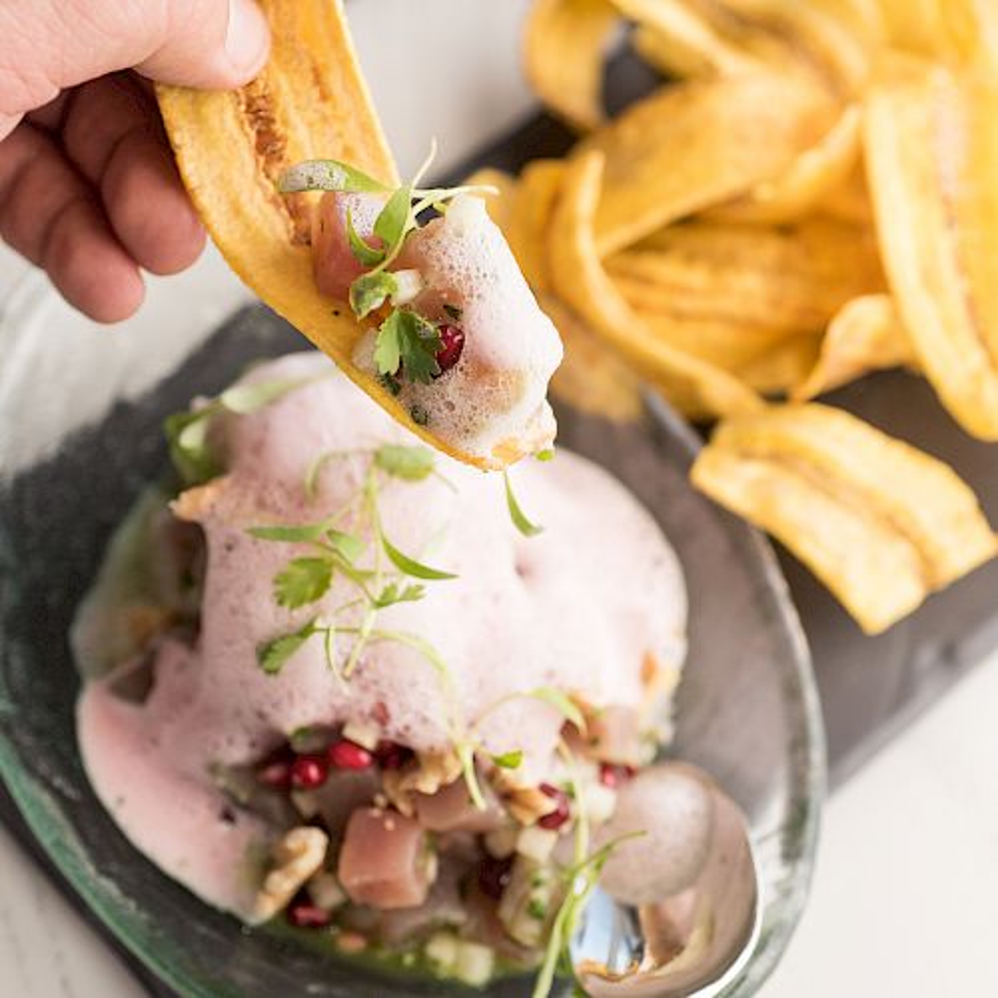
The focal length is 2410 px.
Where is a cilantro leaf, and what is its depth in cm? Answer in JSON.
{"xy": [200, 426], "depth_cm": 44.2}
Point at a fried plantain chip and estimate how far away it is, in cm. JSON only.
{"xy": [751, 272], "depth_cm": 50.5}
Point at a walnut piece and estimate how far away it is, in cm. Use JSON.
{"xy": [290, 869], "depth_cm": 42.1}
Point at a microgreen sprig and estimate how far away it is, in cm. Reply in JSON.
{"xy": [380, 254], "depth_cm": 35.7}
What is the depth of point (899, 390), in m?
0.528
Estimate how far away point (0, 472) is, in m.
0.441
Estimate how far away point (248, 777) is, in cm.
43.7
